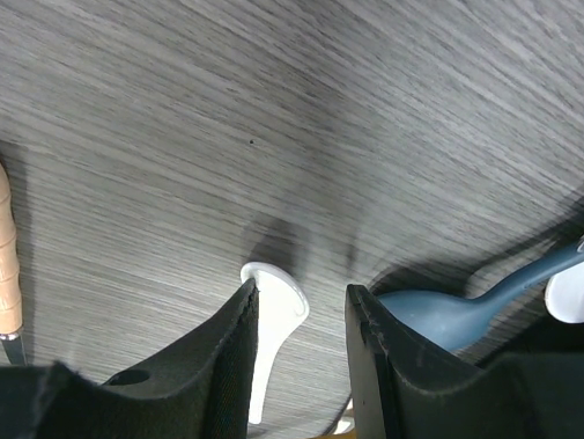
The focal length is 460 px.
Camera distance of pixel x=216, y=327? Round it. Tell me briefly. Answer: About 10 cm from the camera.
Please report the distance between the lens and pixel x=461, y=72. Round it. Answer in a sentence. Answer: The depth is 10 cm.
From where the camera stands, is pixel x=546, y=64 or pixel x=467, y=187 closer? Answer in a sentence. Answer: The closer one is pixel x=546, y=64.
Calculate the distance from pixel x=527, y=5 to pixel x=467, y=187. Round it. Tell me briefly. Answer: Roughly 5 cm in a straight line.
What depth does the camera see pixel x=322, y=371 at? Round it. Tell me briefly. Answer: Roughly 20 cm from the viewpoint.
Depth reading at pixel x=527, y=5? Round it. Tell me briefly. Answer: About 9 cm from the camera.
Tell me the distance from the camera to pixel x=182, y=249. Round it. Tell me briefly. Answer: Somewhere near 14 cm.
